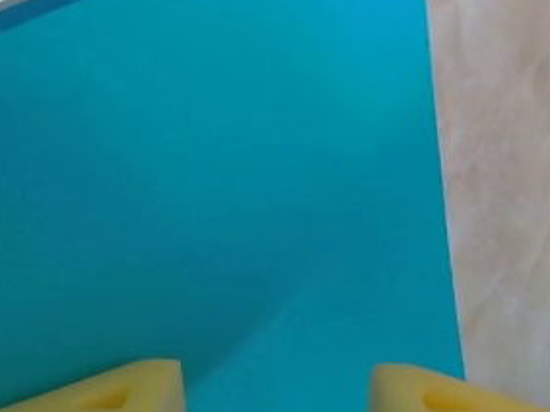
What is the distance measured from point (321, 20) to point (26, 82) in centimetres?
4.6

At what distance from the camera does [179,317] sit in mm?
99

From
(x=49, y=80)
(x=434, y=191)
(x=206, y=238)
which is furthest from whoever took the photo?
(x=434, y=191)

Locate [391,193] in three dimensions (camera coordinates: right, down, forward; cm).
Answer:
(1.9, -0.2, 12.6)

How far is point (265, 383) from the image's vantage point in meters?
0.113

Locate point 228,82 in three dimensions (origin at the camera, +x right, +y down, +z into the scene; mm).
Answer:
(-6, -16, 97)

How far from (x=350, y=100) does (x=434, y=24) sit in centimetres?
2.9

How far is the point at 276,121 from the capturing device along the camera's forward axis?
0.343ft

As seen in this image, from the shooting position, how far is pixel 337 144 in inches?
4.50

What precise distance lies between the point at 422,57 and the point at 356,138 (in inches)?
0.81

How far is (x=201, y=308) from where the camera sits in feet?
0.333

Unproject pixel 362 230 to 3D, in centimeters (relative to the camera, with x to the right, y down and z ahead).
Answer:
(1.4, 0.4, 12.2)

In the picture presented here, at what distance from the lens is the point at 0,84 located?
7.5 cm

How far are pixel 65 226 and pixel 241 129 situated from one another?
28mm

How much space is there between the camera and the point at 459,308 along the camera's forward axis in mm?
154

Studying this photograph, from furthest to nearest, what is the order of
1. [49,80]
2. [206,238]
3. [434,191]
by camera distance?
[434,191], [206,238], [49,80]

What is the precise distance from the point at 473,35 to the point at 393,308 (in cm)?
5.3

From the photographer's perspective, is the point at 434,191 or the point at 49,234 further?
the point at 434,191

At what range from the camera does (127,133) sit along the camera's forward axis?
88mm

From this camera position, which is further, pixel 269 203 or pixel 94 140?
pixel 269 203

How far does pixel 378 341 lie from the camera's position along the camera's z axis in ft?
0.429

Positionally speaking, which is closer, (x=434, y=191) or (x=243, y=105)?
(x=243, y=105)
